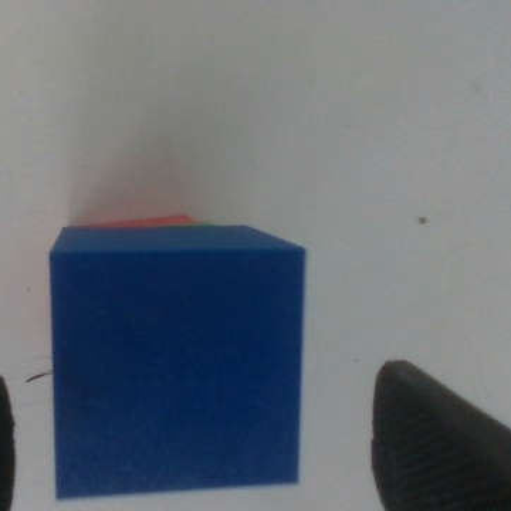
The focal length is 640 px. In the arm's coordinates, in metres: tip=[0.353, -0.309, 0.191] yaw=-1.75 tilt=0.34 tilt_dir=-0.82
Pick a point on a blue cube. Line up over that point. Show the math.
Blue cube: at (178, 297)
Spot straight below the gripper: (158, 360)
Gap right in the image ~ 0.005 m
Gap up in the image ~ 0.016 m
Image right, in the arm's axes = (cos(yaw), sin(yaw)) = (cos(-1.75), sin(-1.75)) = (-0.178, -0.984)
Image up, in the arm's axes = (-sin(yaw), cos(yaw)) = (0.984, -0.178)
Move = gap right * image right + gap up * image up = 0.005 * (-0.178, -0.984) + 0.016 * (0.984, -0.178) = (0.015, -0.008) m
Target = tip + move = (0.353, -0.309) + (0.015, -0.008) = (0.368, -0.317) m
Length of the move = sqrt(0.015**2 + (-0.008)**2) = 0.017 m
Lined up before the move (within 0.02 m)? 0.017 < 0.02, so yes
